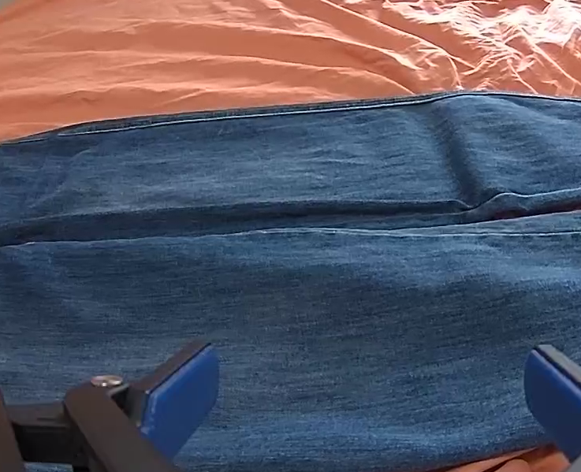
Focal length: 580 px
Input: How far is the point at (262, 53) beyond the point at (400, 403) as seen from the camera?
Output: 42.2 centimeters
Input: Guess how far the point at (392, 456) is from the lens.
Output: 30.5 centimeters
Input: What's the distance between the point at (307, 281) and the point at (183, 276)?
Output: 9.4 centimeters
